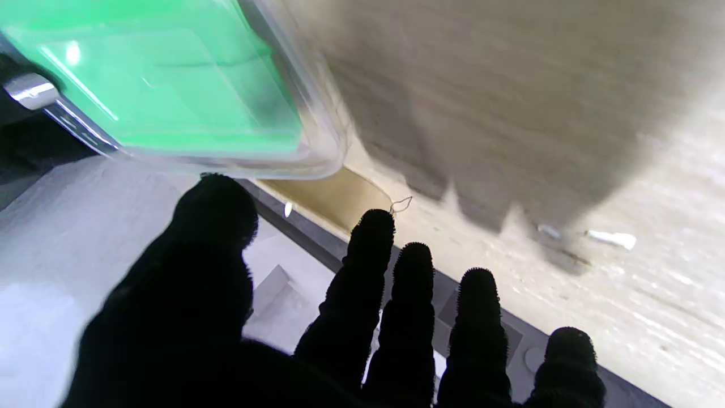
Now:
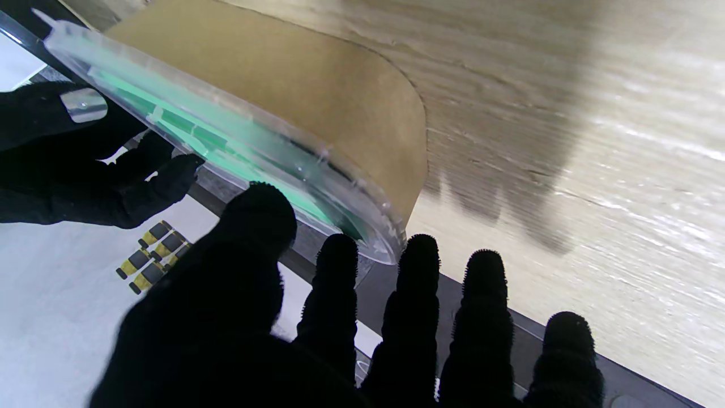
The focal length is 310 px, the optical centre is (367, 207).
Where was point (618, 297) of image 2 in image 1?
hidden
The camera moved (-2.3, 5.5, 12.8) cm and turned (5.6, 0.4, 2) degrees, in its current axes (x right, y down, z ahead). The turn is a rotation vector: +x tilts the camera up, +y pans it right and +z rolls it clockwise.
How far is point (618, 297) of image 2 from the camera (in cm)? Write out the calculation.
Same point in image 1: hidden, so can't triangulate
Estimated depth ≈ 16.1 cm
